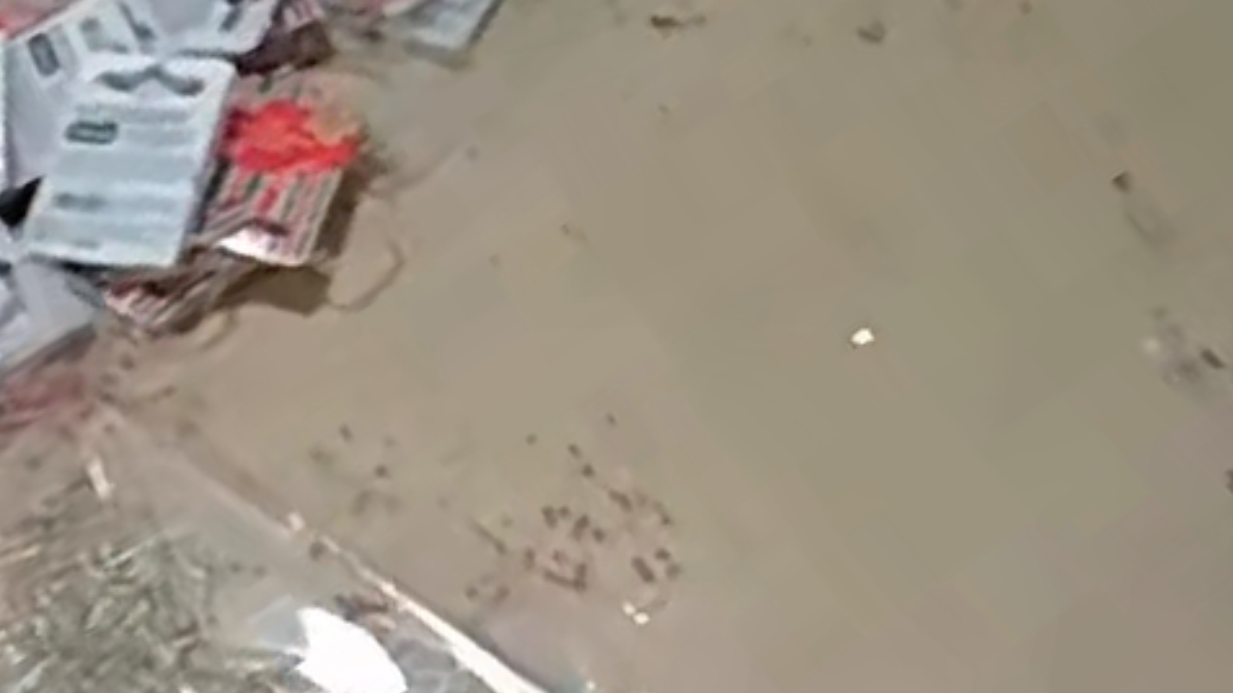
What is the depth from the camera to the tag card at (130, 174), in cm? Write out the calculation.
Opposite edges: (163, 57), (95, 267)
Actual span across the view ≈ 5.6 cm
Span in pixels = sqrt((163 - 95)^2 + (267 - 57)^2) = 221 px
Focal length ≈ 1770 px
Depth = focal length * actual span / span in pixels = 1770 * 5.6 / 221 = 44.9 cm
